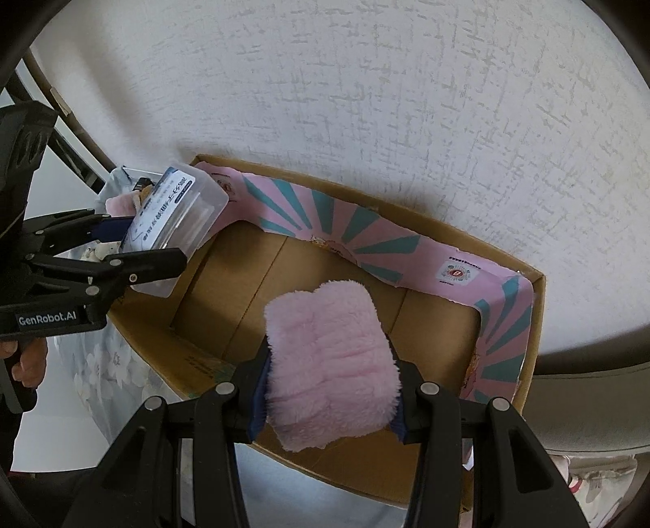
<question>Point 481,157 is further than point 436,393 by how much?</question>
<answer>33 millimetres</answer>
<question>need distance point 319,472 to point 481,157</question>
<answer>186 millimetres</answer>
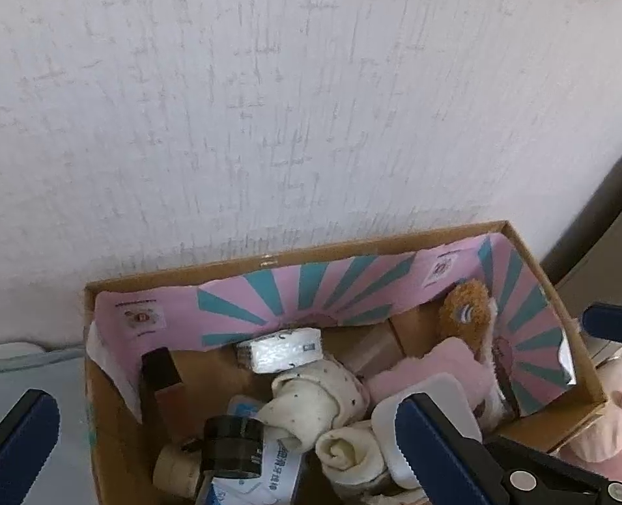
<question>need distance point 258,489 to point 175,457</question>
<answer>56 millimetres</answer>
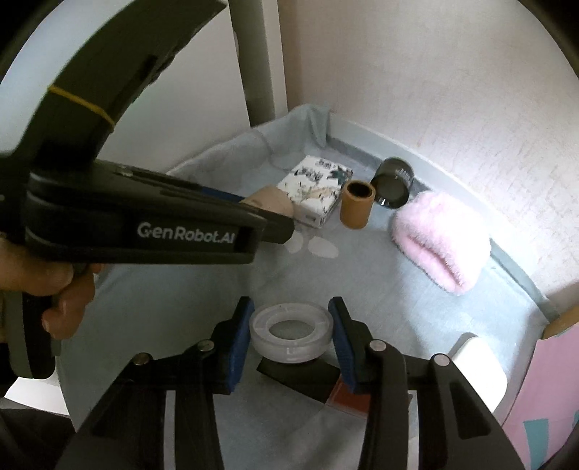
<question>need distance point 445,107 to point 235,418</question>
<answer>237 millimetres</answer>
